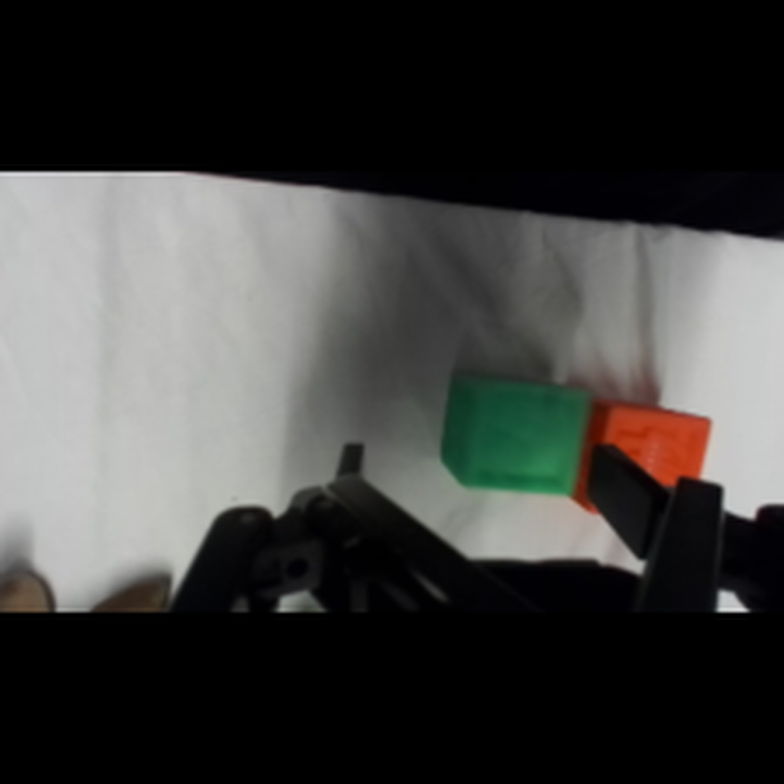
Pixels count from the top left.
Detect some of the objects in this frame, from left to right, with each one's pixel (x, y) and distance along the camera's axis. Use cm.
- green cube: [498, 435], 21.6 cm
- orange cube: [666, 446], 21.6 cm

